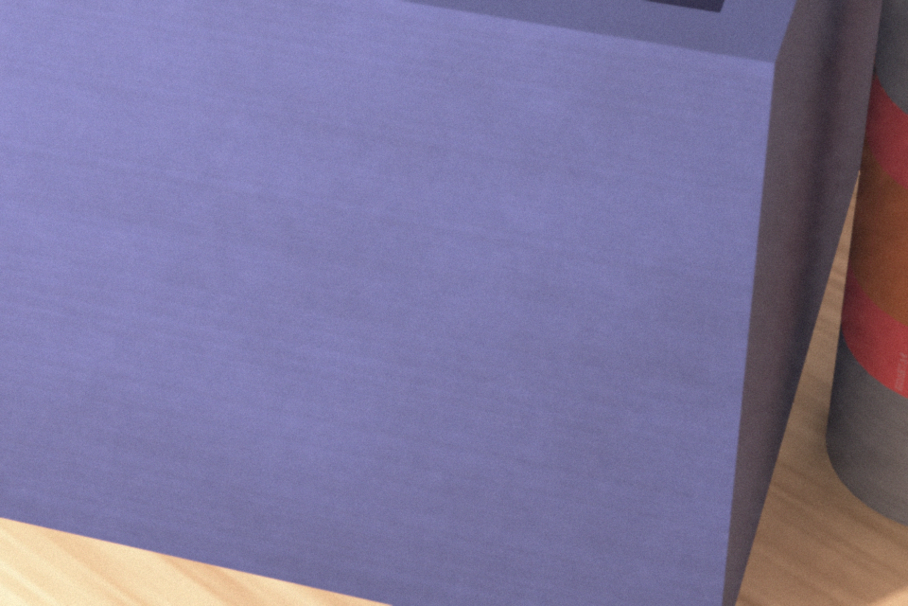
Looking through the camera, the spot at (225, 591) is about 573 mm away.
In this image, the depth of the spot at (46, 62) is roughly 492 mm.
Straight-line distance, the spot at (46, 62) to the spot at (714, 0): 307 mm.
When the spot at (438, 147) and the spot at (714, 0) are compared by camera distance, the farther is the spot at (714, 0).
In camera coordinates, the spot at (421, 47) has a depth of 461 mm.
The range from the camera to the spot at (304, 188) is 493 mm.
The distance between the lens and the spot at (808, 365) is 630 mm.
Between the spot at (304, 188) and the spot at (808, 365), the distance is 187 mm.
